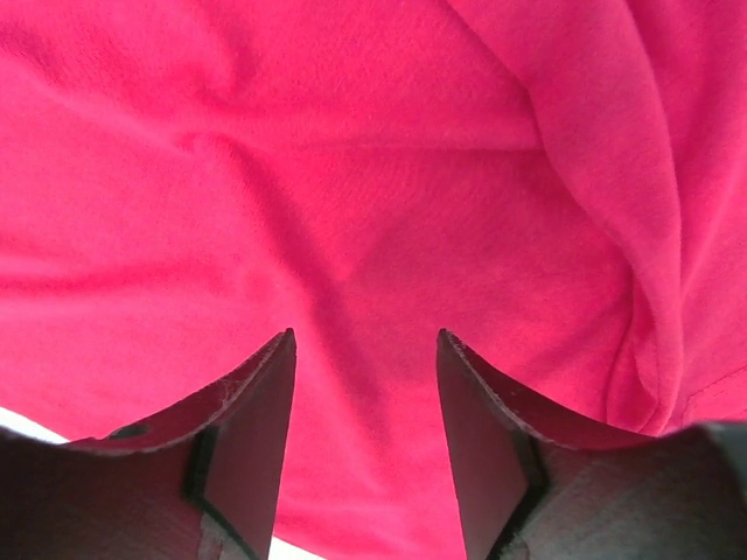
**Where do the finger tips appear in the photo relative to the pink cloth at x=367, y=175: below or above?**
Below

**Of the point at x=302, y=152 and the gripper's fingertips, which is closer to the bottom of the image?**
The gripper's fingertips

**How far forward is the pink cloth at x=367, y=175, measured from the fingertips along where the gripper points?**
About 44 mm

